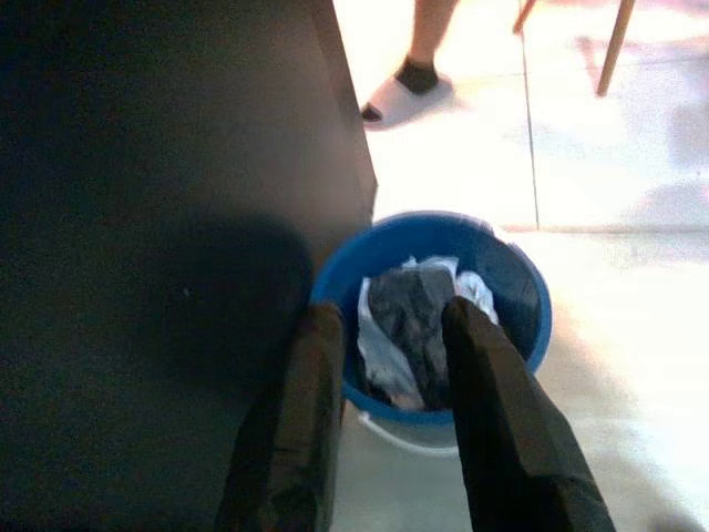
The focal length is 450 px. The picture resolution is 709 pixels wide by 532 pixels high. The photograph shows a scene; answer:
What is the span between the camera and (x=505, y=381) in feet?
0.235

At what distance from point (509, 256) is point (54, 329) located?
0.495 meters

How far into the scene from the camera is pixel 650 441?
0.643m

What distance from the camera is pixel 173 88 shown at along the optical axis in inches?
13.06

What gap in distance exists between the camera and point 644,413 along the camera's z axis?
2.181ft

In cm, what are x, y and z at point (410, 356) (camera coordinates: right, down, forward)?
(7.0, 12.5, 61.7)

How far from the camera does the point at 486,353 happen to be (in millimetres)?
77

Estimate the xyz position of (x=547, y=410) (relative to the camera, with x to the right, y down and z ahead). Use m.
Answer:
(0.028, 0.022, 0.068)

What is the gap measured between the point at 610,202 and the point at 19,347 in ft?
3.098

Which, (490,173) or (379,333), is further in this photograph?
(490,173)

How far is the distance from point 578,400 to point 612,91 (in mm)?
738

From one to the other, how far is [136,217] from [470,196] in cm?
77.1

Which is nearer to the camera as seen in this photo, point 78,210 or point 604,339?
point 78,210

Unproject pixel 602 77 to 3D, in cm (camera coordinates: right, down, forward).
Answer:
(55.1, -42.4, 102.3)

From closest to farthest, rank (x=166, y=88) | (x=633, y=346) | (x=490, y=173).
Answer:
(x=166, y=88), (x=633, y=346), (x=490, y=173)

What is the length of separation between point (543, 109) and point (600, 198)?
28.9 centimetres

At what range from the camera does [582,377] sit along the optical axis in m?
0.715

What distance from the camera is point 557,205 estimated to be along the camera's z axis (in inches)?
35.51

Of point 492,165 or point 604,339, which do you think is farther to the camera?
point 492,165

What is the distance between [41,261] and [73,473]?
12.3 centimetres

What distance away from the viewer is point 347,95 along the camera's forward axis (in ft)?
2.557

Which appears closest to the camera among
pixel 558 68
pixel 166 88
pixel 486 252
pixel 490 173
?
pixel 166 88

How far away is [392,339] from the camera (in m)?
0.627
